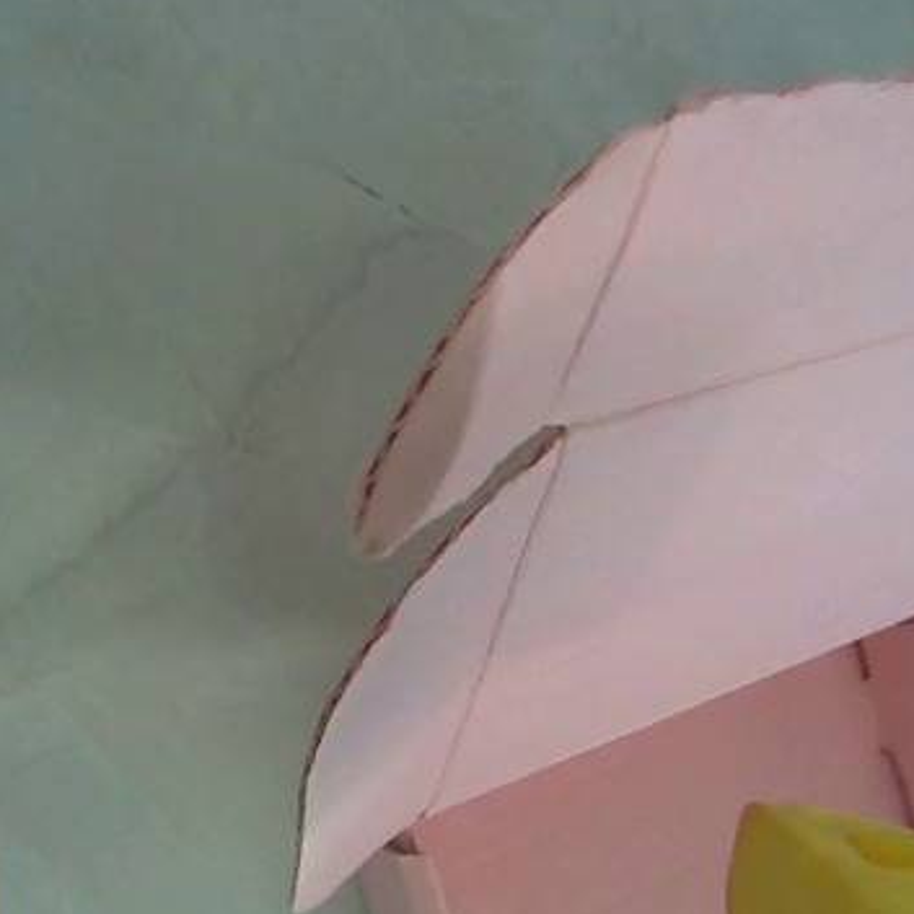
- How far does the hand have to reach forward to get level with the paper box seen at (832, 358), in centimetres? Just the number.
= 4.8
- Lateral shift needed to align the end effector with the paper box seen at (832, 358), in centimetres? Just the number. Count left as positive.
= -5.8
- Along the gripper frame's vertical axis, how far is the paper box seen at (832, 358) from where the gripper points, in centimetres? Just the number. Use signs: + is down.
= -3.2
